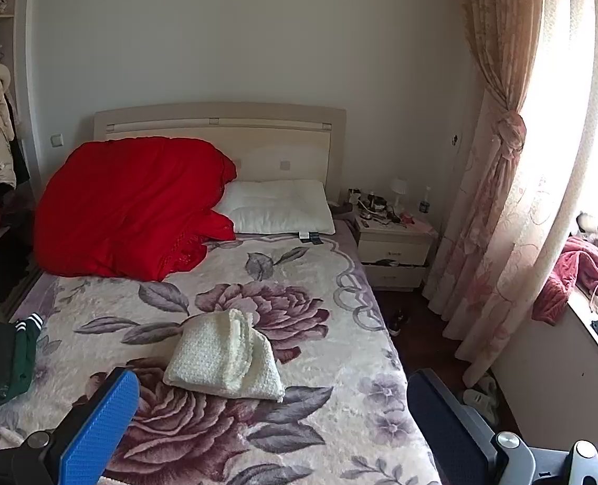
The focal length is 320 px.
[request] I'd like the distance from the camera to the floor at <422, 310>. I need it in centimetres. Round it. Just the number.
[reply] 191
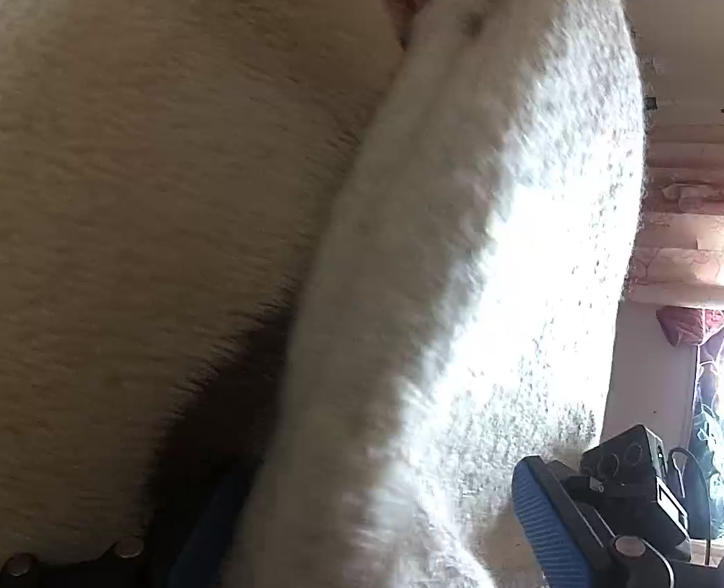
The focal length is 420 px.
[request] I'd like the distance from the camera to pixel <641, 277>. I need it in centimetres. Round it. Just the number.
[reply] 130
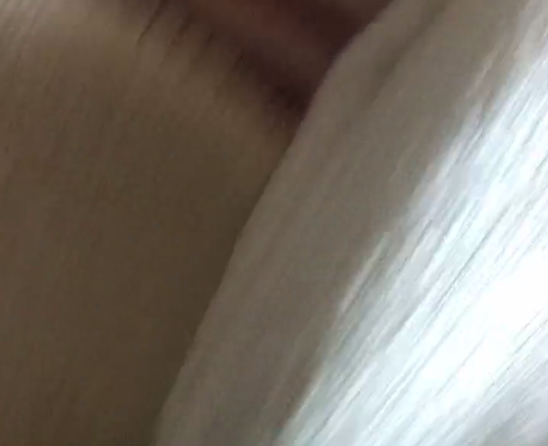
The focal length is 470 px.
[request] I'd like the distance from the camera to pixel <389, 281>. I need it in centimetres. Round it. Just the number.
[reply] 9
